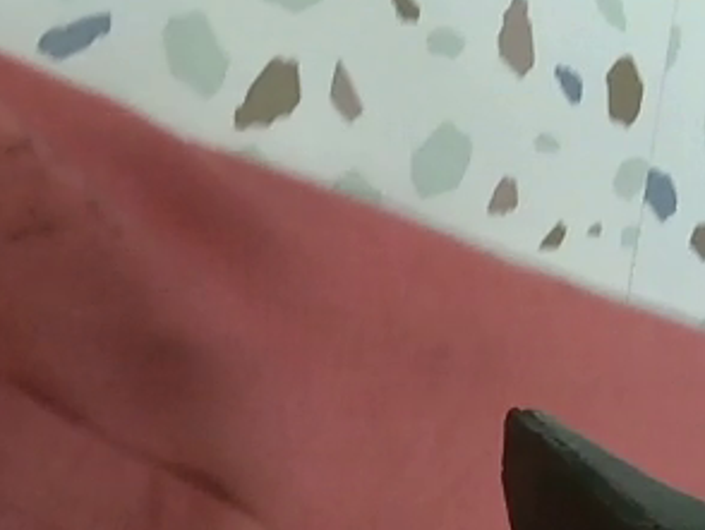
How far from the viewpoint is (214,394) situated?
7.99 inches

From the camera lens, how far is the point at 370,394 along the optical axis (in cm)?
22.9

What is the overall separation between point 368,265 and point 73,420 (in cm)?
7.6

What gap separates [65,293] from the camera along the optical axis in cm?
18.1

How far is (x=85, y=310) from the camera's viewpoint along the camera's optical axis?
0.18m

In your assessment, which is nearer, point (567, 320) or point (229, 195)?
point (229, 195)

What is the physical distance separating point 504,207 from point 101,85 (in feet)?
0.36

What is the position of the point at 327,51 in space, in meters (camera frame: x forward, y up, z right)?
(0.219, 0.050, -0.006)

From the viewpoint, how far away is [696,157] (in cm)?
28.5

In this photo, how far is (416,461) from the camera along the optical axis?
0.777ft

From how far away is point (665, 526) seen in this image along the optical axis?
9.7cm

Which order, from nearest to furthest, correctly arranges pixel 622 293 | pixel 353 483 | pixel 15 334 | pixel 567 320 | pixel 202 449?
pixel 15 334 < pixel 202 449 < pixel 353 483 < pixel 567 320 < pixel 622 293

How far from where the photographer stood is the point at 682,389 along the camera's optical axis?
0.28 meters

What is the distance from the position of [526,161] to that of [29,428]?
0.470ft

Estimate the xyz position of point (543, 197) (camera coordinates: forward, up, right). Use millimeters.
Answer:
(256, 18, 51)

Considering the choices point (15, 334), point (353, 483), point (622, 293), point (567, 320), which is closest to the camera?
point (15, 334)

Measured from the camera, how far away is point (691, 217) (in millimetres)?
285

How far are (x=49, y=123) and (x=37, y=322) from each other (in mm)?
39

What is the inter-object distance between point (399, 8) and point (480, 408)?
0.10 m

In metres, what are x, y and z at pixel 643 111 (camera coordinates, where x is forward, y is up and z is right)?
(0.273, 0.044, 0.082)

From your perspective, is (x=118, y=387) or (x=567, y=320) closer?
(x=118, y=387)

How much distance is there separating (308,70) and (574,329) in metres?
0.10

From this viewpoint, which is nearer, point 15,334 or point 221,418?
point 15,334
